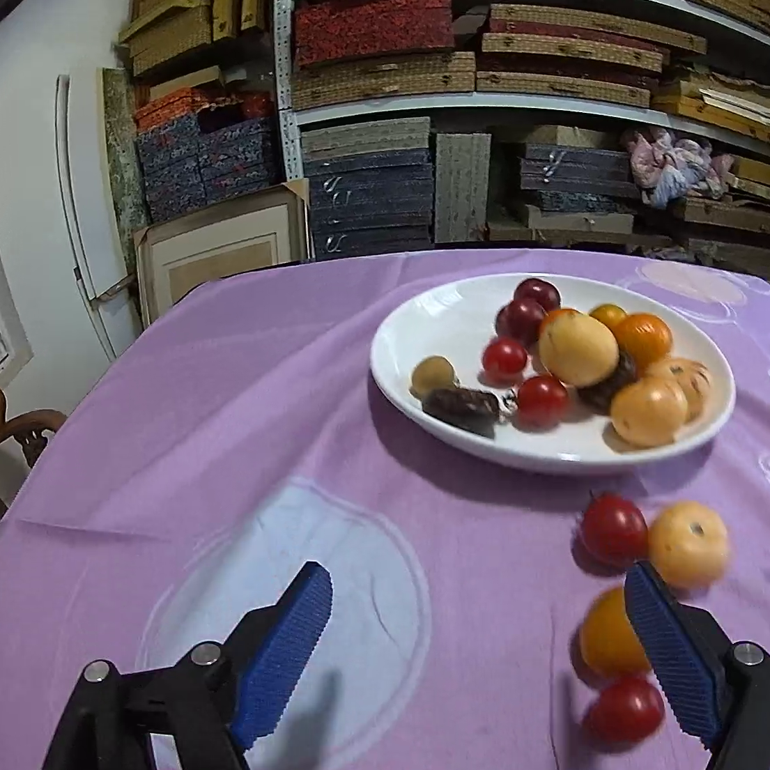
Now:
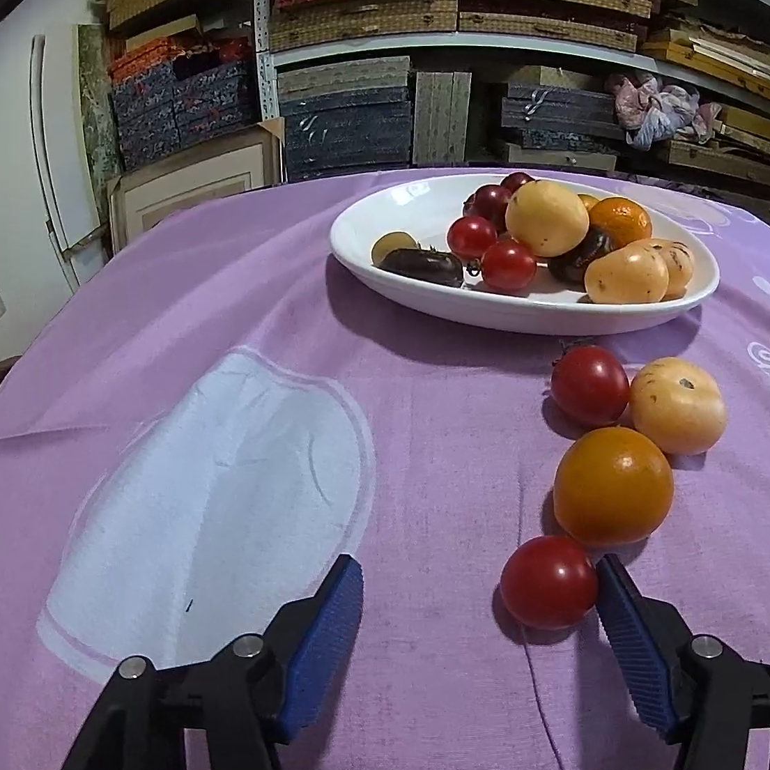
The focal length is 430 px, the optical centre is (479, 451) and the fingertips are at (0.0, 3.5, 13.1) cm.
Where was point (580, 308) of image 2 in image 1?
[606, 458]
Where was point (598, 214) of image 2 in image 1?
[623, 333]
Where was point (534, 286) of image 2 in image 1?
[564, 415]
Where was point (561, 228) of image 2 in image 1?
[591, 363]
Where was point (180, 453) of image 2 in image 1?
[251, 583]
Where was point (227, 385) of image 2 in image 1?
[287, 517]
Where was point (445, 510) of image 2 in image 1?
[490, 648]
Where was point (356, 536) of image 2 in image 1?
[417, 669]
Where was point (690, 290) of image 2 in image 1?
[708, 414]
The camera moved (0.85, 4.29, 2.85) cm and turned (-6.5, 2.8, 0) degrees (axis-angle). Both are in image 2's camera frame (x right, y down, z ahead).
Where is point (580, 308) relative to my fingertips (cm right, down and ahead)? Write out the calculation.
In image 1: (606, 458)
Lens distortion: too large to triangulate
Depth by eye: about 17.1 cm
Right of the camera: about 4.3 cm
Down from the camera: about -6.0 cm
From the fingertips = (right, down, depth) - fingertips = (4.3, -6.0, 17.1) - (0.0, 3.5, 13.1) = (4.3, -9.5, 4.0) cm
Between the fingers? no
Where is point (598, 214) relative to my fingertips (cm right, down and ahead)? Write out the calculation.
In image 1: (623, 333)
Lens distortion: too large to triangulate
Depth by eye: about 24.3 cm
Right of the camera: about 7.8 cm
Down from the camera: about -15.5 cm
From the fingertips = (right, down, depth) - fingertips = (7.8, -15.5, 24.3) - (0.0, 3.5, 13.1) = (7.8, -19.0, 11.2) cm
Between the fingers? no
